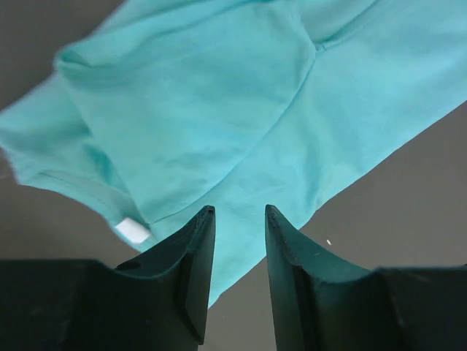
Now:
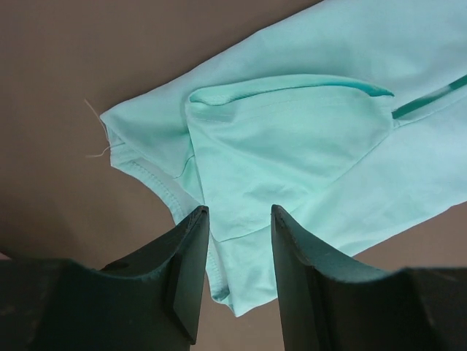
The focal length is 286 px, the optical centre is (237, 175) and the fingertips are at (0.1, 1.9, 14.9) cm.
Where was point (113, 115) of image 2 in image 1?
out of view
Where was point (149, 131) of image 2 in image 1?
[44, 137]
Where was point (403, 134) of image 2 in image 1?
[331, 59]
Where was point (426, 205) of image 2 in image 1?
[378, 141]
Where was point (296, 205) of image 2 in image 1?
[231, 165]
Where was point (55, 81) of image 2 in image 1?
out of view
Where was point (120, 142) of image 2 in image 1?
[16, 156]
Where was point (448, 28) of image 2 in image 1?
out of view
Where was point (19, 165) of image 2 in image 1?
out of view
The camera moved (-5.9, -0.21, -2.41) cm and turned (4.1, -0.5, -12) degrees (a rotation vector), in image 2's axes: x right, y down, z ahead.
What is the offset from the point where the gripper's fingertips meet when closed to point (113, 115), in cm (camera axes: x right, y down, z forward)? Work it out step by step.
Same point in image 1: out of view, so can't triangulate
Depth ~ 22.5 cm
Right of the camera = (x - centre x) * depth / focal length = (113 - 237) * 22.5 / 286 = -9.8 cm
Down from the camera = (y - centre y) * depth / focal length = (115 - 175) * 22.5 / 286 = -4.7 cm
Offset = (right, down, depth) - fingertips = (-9.8, -4.7, 22.5) - (0.1, 1.9, 14.9) = (-9.9, -6.6, 7.6) cm
Would closing now pinch that exact spot? no
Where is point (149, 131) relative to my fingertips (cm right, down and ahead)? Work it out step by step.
Same point in image 1: (44, 137)
Lens distortion: small
Corrected for the turn = (44, 137) rotated by (-4.1, 0.5, 12) degrees = (60, 119)
Shift in x = 60 - 149 = -89 px
Pixels from centre = 60 - 237 = -177 px
Depth = (focal length * move right - pixels from centre * move ahead) / shift = (286 * (-5.9) - (-177) * (-2.41)) / (-89) = (-1687.4 - 426.57) / (-89) = -2113.97 / (-89) = 23.8 cm
Right of the camera = (x - centre x) * depth / focal length = (149 - 237) * 23.8 / 286 = -7.3 cm
Down from the camera = (y - centre y) * depth / focal length = (131 - 175) * 23.8 / 286 = -3.7 cm
Offset = (right, down, depth) - fingertips = (-7.3, -3.7, 23.8) - (0.1, 1.9, 14.9) = (-7.4, -5.6, 8.9) cm
Would closing now pinch that exact spot? no
